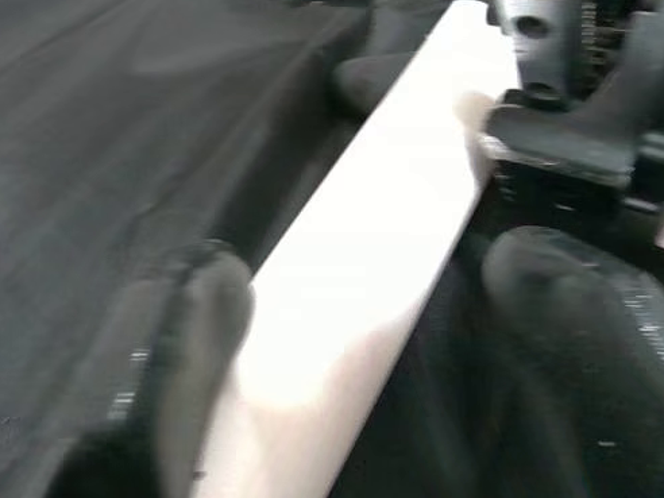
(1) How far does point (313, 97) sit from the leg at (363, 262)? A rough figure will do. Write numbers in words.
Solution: ten centimetres
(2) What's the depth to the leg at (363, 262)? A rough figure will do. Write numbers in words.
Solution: twelve centimetres
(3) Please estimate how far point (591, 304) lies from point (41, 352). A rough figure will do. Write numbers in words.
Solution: fourteen centimetres
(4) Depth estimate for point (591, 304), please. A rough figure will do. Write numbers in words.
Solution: seven centimetres
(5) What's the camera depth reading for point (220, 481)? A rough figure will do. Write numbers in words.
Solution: nine centimetres
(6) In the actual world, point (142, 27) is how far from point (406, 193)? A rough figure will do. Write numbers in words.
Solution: eighteen centimetres
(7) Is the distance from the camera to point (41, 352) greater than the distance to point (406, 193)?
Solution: yes
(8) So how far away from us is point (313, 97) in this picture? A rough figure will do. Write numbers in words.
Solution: twenty centimetres
